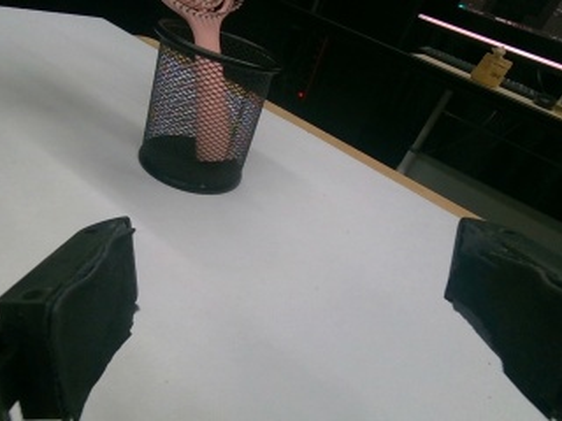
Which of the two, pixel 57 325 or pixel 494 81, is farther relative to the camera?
pixel 494 81

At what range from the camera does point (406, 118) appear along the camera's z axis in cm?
166.4

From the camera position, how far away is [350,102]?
1774mm

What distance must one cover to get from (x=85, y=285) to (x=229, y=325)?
13.4 centimetres

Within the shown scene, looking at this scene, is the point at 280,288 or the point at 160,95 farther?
the point at 160,95

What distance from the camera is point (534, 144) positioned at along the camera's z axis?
1529 mm

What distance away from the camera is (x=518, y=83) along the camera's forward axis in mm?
1325

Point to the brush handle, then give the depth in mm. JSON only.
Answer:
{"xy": [201, 21], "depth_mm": 268}

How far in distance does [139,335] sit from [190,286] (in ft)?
0.134

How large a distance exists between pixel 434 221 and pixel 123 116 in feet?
1.032

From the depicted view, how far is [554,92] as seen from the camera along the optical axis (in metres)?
1.381

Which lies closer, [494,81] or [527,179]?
[494,81]

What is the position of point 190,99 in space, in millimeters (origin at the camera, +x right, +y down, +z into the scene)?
(-58, -71, 241)

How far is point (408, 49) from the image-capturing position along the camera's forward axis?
1505mm

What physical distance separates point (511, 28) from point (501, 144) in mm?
430

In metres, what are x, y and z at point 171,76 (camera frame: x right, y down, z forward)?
(-0.070, -0.086, 0.240)

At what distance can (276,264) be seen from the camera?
0.802ft

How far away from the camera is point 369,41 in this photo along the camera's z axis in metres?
1.073

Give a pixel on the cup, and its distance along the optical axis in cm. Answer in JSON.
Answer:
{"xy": [176, 106], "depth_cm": 24.6}
